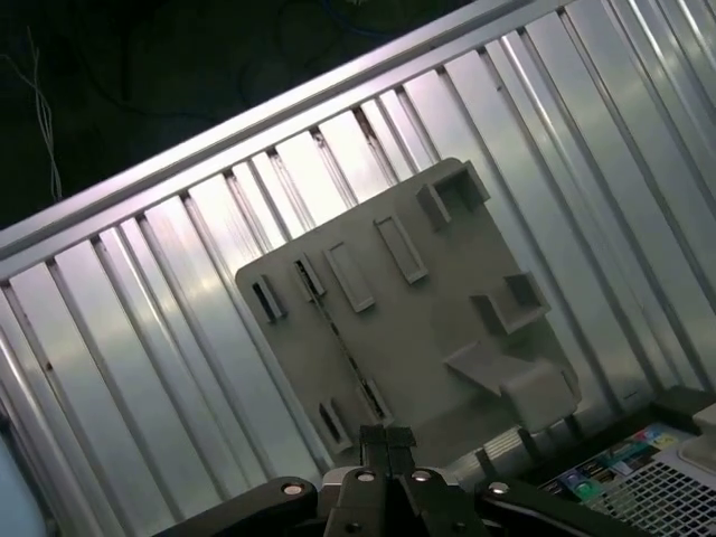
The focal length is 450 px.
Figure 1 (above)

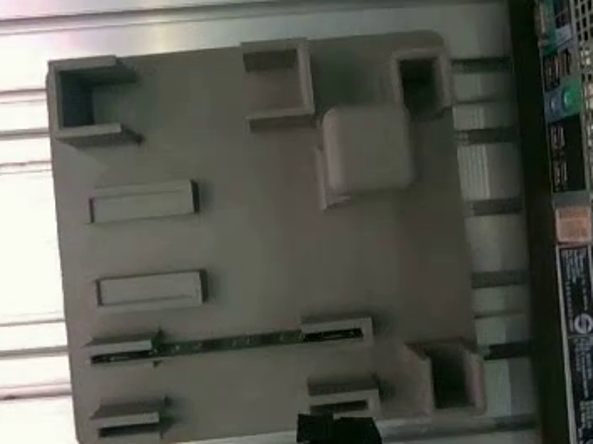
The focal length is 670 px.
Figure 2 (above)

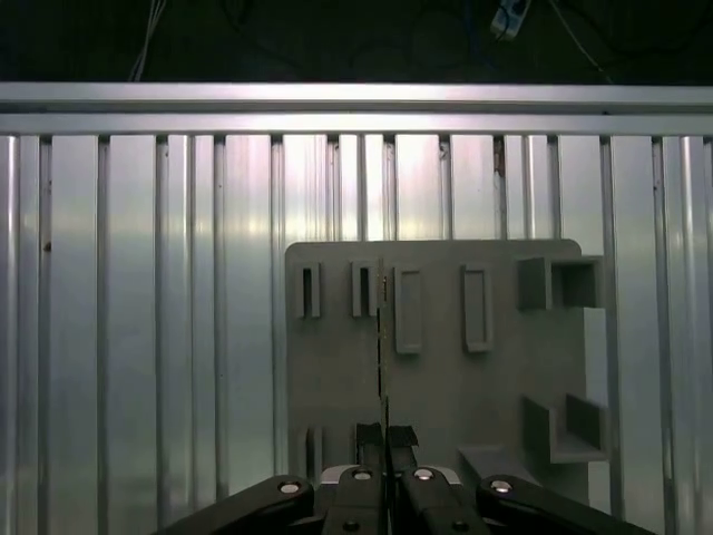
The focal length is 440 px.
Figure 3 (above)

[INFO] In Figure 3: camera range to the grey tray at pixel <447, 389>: 30.0 centimeters.
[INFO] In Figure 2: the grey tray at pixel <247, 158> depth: 35.3 centimeters.
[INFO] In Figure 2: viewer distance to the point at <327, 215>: 35.5 centimeters.
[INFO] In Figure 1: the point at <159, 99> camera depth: 118.4 centimeters.
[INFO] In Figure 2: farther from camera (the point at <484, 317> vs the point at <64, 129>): The point at <484, 317>.
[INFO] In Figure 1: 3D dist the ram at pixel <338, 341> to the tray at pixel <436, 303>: 8.4 centimeters.
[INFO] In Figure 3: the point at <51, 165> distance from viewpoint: 30.6 centimeters.
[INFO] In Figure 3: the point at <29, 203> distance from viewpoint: 30.3 centimeters.
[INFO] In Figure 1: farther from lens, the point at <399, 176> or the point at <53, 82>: The point at <53, 82>.
